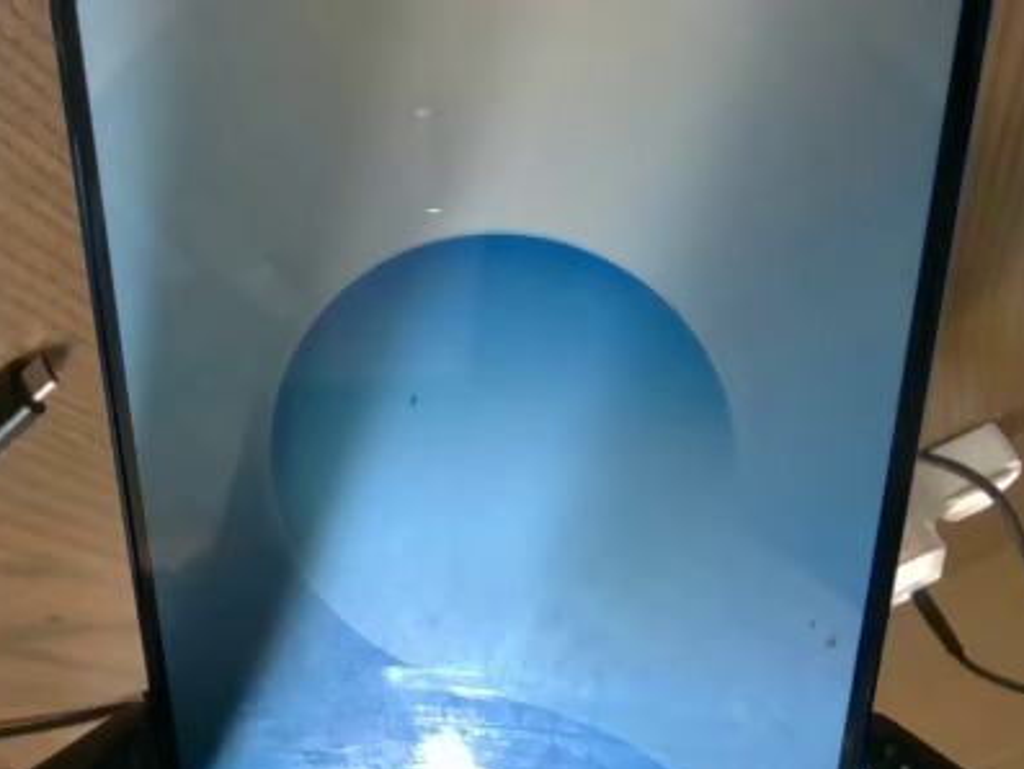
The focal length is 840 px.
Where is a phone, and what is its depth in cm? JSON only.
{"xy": [519, 243], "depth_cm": 7.2}
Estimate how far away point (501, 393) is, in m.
0.076
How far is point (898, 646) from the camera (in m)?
0.815
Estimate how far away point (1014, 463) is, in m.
0.429
